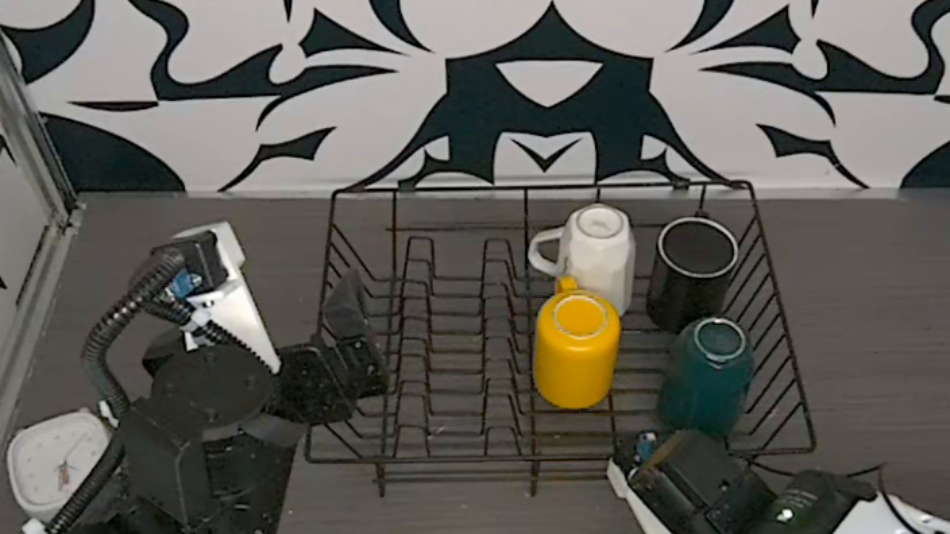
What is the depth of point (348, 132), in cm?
121.2
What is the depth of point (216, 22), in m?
1.095
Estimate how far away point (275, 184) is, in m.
1.265
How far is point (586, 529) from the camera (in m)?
0.964
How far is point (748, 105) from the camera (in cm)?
117.9
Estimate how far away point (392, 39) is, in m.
1.120
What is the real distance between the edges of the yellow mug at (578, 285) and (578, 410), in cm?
13.0
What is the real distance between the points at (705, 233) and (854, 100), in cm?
28.9
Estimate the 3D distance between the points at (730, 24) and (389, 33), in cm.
37.1
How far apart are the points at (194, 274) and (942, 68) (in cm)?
91.8
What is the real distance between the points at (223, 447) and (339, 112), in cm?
76.0
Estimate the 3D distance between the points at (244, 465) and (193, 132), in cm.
79.4
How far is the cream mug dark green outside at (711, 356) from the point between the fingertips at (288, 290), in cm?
40.8
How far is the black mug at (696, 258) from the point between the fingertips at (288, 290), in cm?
47.0
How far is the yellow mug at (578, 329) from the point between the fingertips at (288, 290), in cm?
34.3
